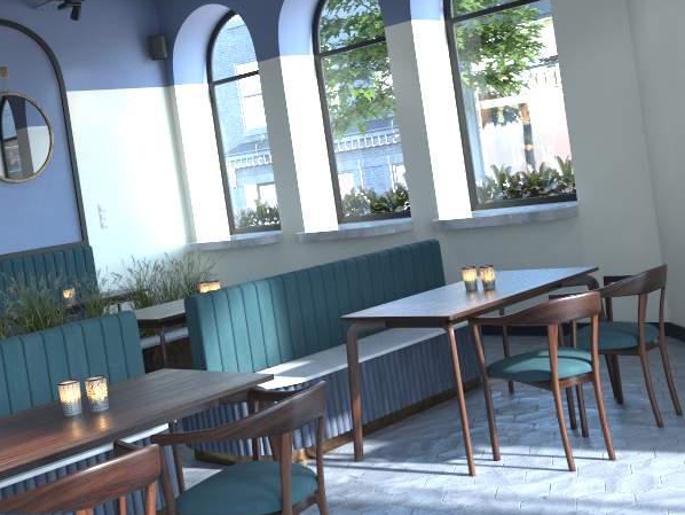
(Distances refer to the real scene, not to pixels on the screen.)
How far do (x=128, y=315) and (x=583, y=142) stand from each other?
401 centimetres

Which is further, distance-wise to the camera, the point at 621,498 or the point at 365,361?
the point at 365,361

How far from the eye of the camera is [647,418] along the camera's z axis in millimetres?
5433

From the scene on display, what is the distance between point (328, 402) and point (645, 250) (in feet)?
10.1

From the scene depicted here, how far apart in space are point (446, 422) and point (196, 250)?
5046 millimetres

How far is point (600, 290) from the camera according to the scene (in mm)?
5194

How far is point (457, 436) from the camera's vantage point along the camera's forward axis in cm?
556

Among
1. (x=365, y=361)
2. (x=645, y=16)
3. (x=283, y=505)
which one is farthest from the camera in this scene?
(x=645, y=16)

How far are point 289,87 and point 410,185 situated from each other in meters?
1.71

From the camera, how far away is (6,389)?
458 cm

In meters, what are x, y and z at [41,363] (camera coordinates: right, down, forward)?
(-1.41, 0.49, 4.72)

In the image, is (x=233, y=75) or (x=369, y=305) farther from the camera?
(x=233, y=75)

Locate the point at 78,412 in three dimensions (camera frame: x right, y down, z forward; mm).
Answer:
(-964, 564, 3692)

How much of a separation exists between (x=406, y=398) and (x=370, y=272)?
877mm

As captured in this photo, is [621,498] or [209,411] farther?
[209,411]

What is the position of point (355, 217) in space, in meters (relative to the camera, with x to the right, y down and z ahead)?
(0.13, -0.39, 9.90)

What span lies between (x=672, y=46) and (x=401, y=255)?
7.17 ft

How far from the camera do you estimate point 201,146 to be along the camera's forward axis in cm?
1090

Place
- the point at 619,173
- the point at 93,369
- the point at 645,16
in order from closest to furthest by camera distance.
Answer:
the point at 93,369 → the point at 645,16 → the point at 619,173

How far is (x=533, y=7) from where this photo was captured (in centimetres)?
830

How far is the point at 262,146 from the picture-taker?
10.6 meters

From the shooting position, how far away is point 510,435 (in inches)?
215

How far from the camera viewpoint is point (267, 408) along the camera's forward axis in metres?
3.30
